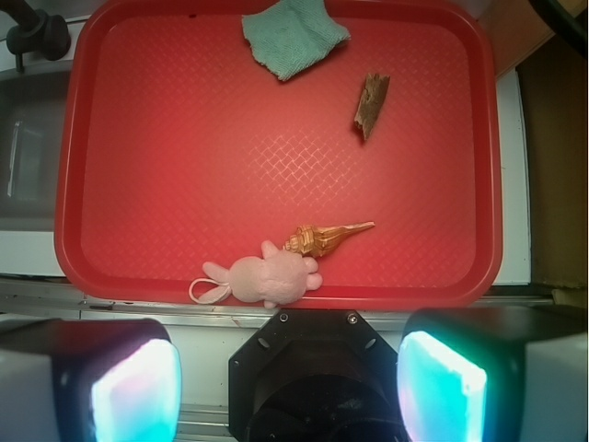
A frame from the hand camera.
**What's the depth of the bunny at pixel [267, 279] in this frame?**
24.8 cm

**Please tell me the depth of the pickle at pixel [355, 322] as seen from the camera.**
Not found

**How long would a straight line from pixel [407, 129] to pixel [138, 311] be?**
30.9 cm

